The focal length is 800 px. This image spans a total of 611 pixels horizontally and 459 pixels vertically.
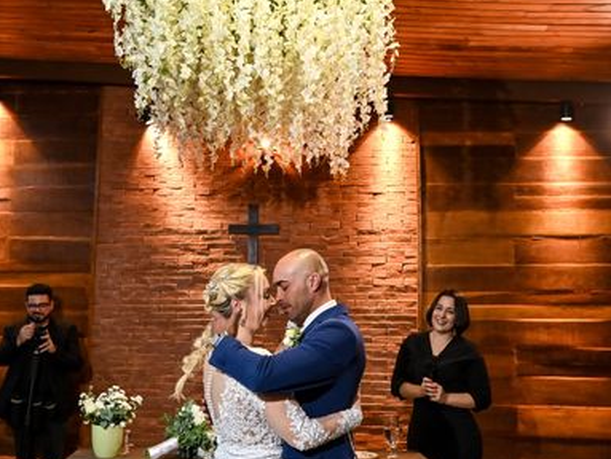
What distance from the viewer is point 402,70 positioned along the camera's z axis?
252 inches

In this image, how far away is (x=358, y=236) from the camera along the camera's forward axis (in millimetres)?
6377

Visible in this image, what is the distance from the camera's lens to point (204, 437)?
12.0 ft

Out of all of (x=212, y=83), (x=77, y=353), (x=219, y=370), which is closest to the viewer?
(x=219, y=370)

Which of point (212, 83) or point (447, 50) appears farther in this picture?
point (447, 50)

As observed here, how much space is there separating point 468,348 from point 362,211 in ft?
7.42

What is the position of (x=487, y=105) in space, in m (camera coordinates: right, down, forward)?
(1.48, -1.01, 6.66)

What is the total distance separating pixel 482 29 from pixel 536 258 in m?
1.97

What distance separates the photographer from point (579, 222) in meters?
6.53

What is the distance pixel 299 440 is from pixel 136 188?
417cm

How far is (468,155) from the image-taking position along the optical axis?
661 centimetres

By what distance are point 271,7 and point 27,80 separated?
3737 mm

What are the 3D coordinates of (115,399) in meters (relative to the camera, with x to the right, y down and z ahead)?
(-0.92, 0.82, 3.82)

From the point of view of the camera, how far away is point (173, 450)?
3.72 meters

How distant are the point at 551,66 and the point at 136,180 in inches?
132

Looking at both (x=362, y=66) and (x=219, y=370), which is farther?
(x=362, y=66)

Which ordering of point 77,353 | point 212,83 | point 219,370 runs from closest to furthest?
point 219,370 → point 212,83 → point 77,353

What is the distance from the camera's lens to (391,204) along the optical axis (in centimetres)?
642

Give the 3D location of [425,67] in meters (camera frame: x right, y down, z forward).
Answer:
(0.93, -1.26, 6.31)

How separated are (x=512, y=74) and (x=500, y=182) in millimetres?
862

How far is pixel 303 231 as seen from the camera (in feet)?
20.9

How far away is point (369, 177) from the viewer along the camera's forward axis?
21.2ft

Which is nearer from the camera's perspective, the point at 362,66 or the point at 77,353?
the point at 362,66
